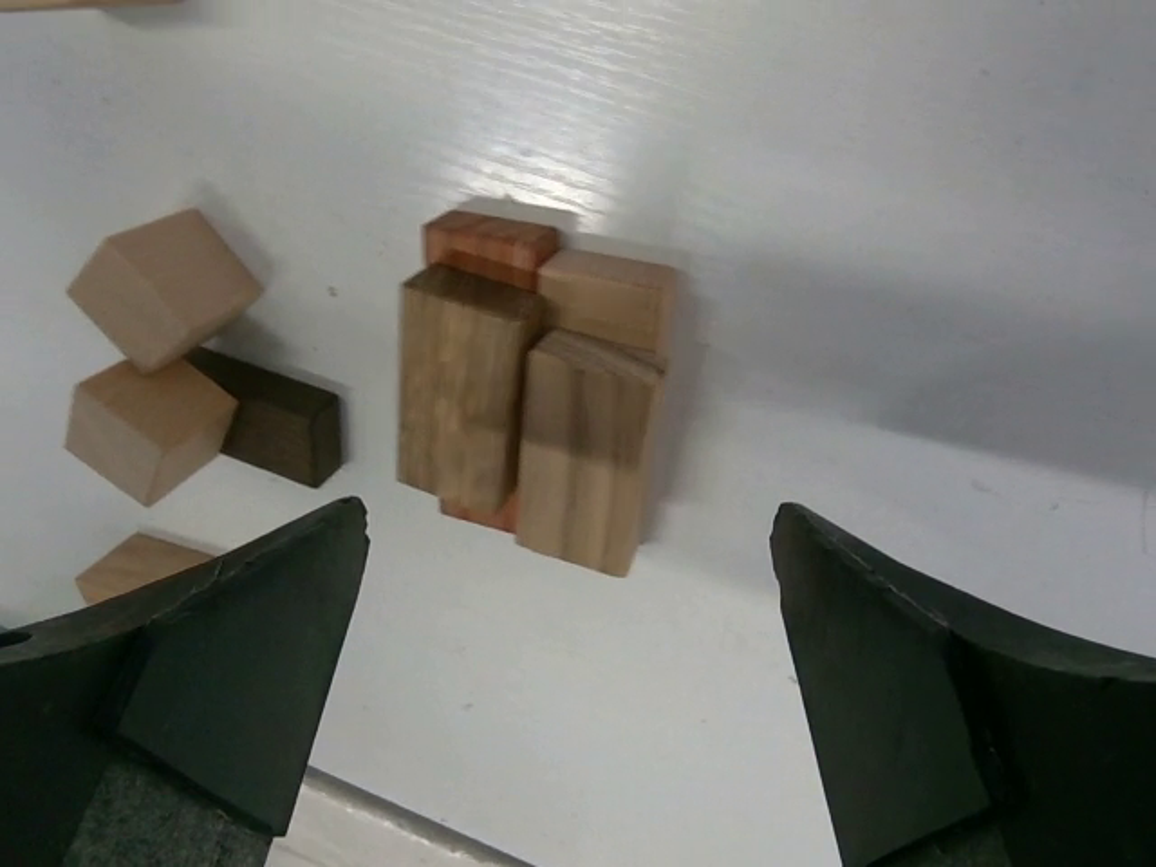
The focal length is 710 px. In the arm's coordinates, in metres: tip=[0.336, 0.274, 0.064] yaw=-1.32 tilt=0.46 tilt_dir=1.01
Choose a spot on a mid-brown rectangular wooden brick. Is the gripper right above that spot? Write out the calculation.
Mid-brown rectangular wooden brick: pixel (472, 326)
Going straight down, the gripper lands at: (601, 460)
Offset right in the image ≈ -0.029 m
Offset up in the image ≈ 0.030 m
Image right, in the arm's axes = (cos(yaw), sin(yaw)) = (cos(-1.32), sin(-1.32)) = (0.248, -0.969)
Image up, in the arm's axes = (-sin(yaw), cos(yaw)) = (0.969, 0.248)
Move = offset right * image right + offset up * image up = -0.029 * (0.248, -0.969) + 0.030 * (0.969, 0.248) = (0.022, 0.036) m
New position = tip + move = (0.336, 0.274) + (0.022, 0.036) = (0.358, 0.310) m
Length of the move = sqrt(0.022^2 + 0.036^2) = 0.042 m
Lined up (within 0.02 m)? 0.042 >= 0.02, so no
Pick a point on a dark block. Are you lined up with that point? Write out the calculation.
Dark block: pixel (286, 423)
Going straight down, the gripper lands at: (601, 460)
Offset right in the image ≈ -0.106 m
Offset up in the image ≈ -0.017 m (measured in the arm's xy plane; from this camera angle, the point appears above the landing spot)
Image right, in the arm's axes = (cos(yaw), sin(yaw)) = (cos(-1.32), sin(-1.32)) = (0.248, -0.969)
Image up, in the arm's axes = (-sin(yaw), cos(yaw)) = (0.969, 0.248)
Move = offset right * image right + offset up * image up = -0.106 * (0.248, -0.969) + (-0.017) * (0.969, 0.248) = (-0.043, 0.098) m
New position = tip + move = (0.336, 0.274) + (-0.043, 0.098) = (0.293, 0.372) m
Length of the move = sqrt((-0.043)^2 + 0.098^2) = 0.107 m
Lined up (within 0.02 m)? 0.107 >= 0.02, so no
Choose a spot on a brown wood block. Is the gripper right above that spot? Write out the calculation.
Brown wood block: pixel (147, 432)
Going straight down, the gripper lands at: (601, 460)
Offset right in the image ≈ -0.127 m
Offset up in the image ≈ -0.009 m (measured in the arm's xy plane; from this camera angle, the point appears above the landing spot)
Image right, in the arm's axes = (cos(yaw), sin(yaw)) = (cos(-1.32), sin(-1.32)) = (0.248, -0.969)
Image up, in the arm's axes = (-sin(yaw), cos(yaw)) = (0.969, 0.248)
Move = offset right * image right + offset up * image up = -0.127 * (0.248, -0.969) + (-0.009) * (0.969, 0.248) = (-0.040, 0.121) m
New position = tip + move = (0.336, 0.274) + (-0.040, 0.121) = (0.296, 0.395) m
Length of the move = sqrt((-0.040)^2 + 0.121^2) = 0.127 m
Lined up (within 0.02 m)? 0.127 >= 0.02, so no
